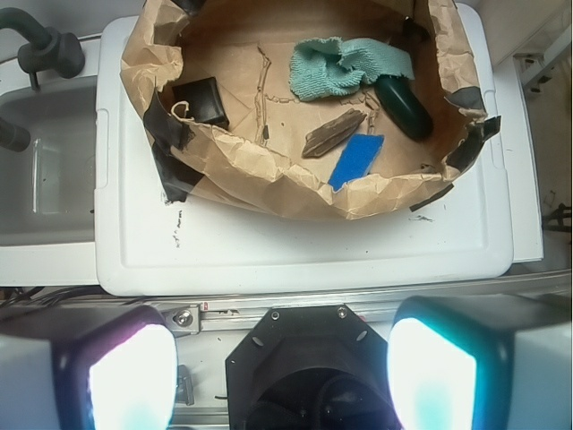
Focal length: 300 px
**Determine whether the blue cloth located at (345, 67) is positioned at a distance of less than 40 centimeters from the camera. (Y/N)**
Y

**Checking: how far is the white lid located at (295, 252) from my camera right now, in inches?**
11.1

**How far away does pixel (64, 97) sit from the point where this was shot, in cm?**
31.4

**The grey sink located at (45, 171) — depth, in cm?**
30.9

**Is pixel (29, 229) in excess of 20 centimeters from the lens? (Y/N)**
Y

